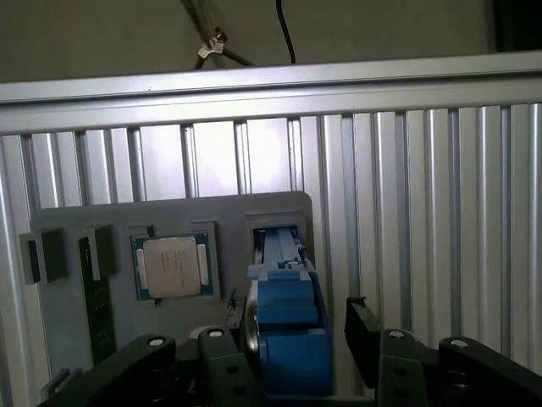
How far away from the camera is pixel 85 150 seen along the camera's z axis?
0.816 ft

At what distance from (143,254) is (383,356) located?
0.601 feet

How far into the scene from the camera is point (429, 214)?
257 millimetres

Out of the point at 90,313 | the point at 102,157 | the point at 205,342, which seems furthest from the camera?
the point at 102,157

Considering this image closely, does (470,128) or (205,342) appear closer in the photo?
(205,342)

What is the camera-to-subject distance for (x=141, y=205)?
9.51 inches

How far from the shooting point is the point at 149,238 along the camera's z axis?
0.764ft

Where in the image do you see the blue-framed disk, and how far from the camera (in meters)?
(288, 326), 0.110 meters

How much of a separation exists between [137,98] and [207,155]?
0.066 meters

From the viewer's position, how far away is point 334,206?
253mm

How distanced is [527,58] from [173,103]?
267mm

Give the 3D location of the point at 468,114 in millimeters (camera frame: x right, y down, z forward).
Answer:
(151, -72, 253)

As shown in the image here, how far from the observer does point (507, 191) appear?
0.257 m

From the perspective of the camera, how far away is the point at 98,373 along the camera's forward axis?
0.287ft

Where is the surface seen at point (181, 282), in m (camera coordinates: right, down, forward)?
(-0.062, 0.052, 0.234)

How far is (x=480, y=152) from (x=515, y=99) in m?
0.047

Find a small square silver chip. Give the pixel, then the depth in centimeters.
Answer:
(174, 267), 23.2 centimeters

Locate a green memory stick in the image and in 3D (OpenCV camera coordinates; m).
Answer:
(97, 300), at (-0.120, 0.064, 0.231)

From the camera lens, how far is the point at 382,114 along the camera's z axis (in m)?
0.251

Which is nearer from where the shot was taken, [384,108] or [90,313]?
[90,313]
